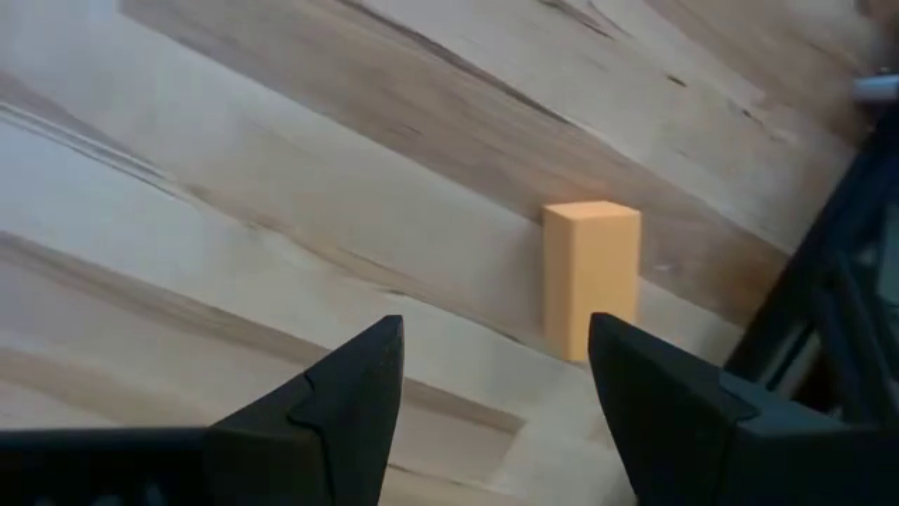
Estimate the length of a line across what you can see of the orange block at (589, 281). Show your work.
Real span: about 3.9 cm
Edge pixels: (544, 281), (638, 281)
Span in pixels = 638 - 544 = 94 px
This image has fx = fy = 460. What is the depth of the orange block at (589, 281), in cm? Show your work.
Depth = focal length * real span / span in pixels = 460 * 3.9 / 94 = 19.1 cm
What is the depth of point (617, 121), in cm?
19.7
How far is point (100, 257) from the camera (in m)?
0.170
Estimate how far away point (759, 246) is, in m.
0.227
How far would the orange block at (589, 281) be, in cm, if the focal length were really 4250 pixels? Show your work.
Depth = focal length * real span / span in pixels = 4250 * 3.9 / 94 = 176.3 cm
